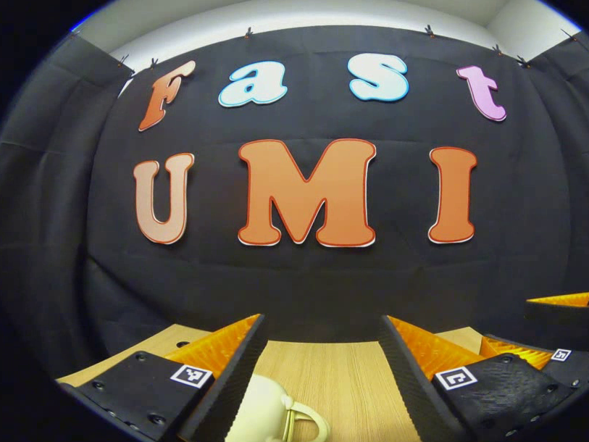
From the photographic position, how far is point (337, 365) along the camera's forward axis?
53.9 centimetres

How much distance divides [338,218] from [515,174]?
65.7 cm

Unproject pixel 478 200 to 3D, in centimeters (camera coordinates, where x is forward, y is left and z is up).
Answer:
(54.1, -55.5, 7.2)

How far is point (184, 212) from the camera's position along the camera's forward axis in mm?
693

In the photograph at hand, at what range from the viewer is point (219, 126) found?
2.105 ft

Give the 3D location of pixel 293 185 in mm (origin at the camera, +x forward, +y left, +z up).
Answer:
(626, 5, 111)

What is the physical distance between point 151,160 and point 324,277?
2.444 ft

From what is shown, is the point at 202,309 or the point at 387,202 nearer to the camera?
the point at 387,202

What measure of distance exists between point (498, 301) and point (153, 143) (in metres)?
1.417

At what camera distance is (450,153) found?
532mm

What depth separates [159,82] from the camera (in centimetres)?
66.0

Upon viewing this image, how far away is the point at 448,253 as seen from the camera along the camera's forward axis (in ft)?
1.883

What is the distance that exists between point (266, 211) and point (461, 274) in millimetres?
638

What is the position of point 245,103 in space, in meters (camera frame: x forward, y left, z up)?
(0.621, 0.164, 0.405)

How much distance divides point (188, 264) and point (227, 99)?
62.2cm

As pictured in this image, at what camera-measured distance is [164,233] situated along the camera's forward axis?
2.356 ft

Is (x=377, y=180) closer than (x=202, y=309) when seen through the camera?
Yes

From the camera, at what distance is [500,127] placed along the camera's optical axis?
491mm

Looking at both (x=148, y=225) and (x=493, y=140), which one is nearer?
(x=493, y=140)

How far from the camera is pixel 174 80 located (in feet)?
2.124

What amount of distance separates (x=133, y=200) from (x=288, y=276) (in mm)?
661
